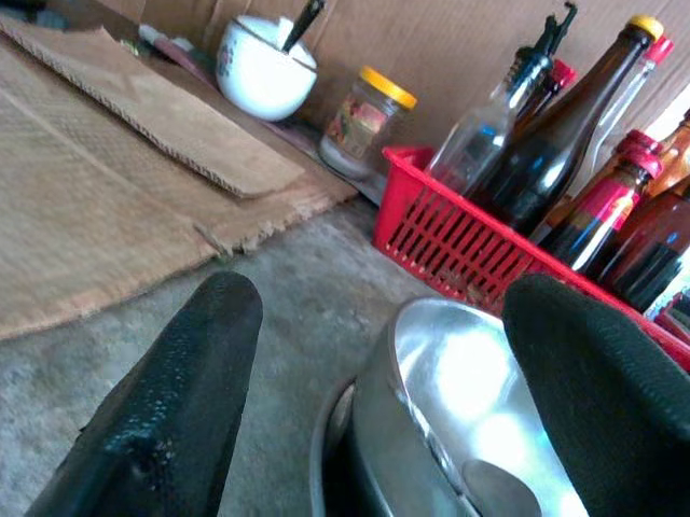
**As seen in the photo, which lies farther from the camera: the bowl located at x=453, y=377 or point x=548, y=401?**
bowl located at x=453, y=377

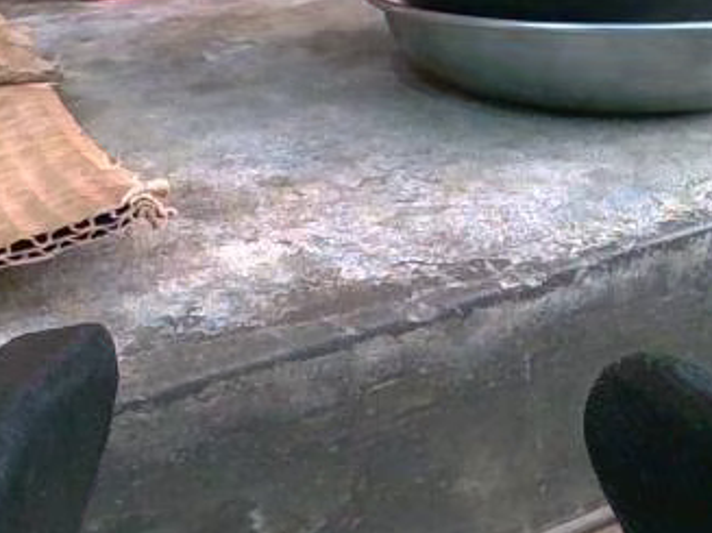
**As seen in the photo, which lies farther from the camera: the steel plate located at x=636, y=53 or point x=238, y=294?**
steel plate located at x=636, y=53

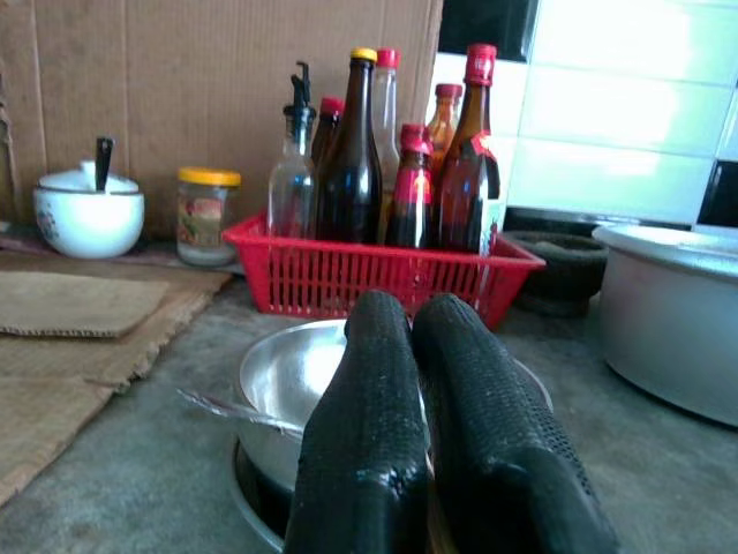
**As seen in the photo, which lies farther from the camera: point x=464, y=222 or point x=674, y=247?**
point x=464, y=222

